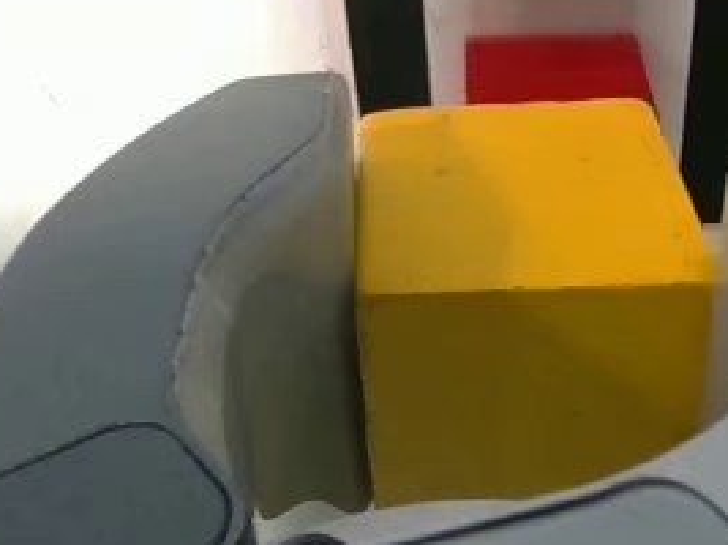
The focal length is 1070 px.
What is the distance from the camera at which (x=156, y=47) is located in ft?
0.821

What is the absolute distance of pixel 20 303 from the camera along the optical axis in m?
0.087

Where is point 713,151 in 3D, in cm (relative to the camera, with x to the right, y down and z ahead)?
(8.7, -3.1, 26.6)

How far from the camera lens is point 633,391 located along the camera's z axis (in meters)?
0.117

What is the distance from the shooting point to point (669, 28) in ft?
0.793

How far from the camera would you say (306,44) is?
0.816 feet

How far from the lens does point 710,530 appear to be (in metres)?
0.061

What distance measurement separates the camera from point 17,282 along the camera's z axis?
89 mm

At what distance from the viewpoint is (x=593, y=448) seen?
121 millimetres

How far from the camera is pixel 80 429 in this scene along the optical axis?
0.076 meters
